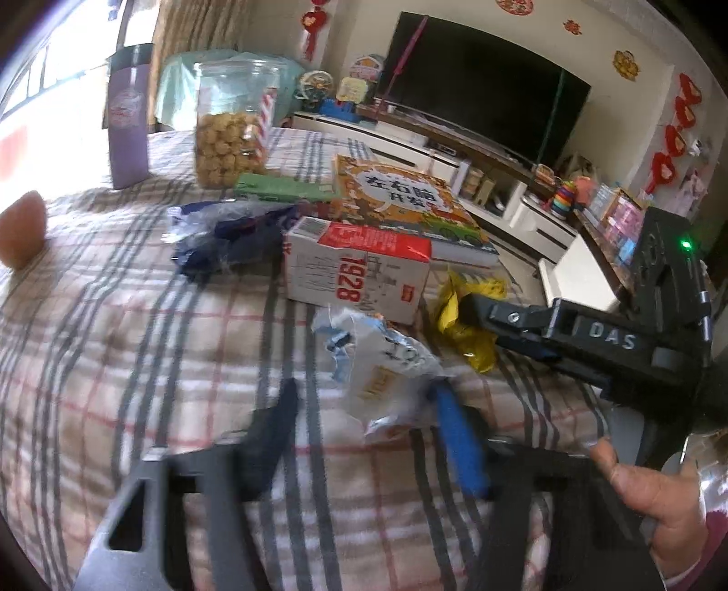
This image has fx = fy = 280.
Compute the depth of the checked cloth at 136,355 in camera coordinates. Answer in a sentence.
The distance between the camera and the checked cloth at 136,355 comes out to 11.9 centimeters.
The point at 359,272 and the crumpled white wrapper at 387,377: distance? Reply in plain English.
Straight-line distance, the point at 359,272 to the crumpled white wrapper at 387,377: 7.3 centimeters.
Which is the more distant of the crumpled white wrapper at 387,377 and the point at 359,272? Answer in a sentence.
Given the crumpled white wrapper at 387,377 and the point at 359,272, the farther one from the lens is the point at 359,272.
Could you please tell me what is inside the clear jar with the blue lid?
The jar's lid is actually clear rather than blue, and it holds small, round, light brown pieces that look like snacks.
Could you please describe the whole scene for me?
A table covered with a plaid cloth holds crumpled wrappers, a red and white box, a colourful book and a jar of light brown pieces. Black gripper jaws are in the foreground, and a hand holds a black device on the right. Behind the table are a large dark television, a white cabinet and red decorations on the wall.
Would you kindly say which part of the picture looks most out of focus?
The gripper jaws in the foreground.
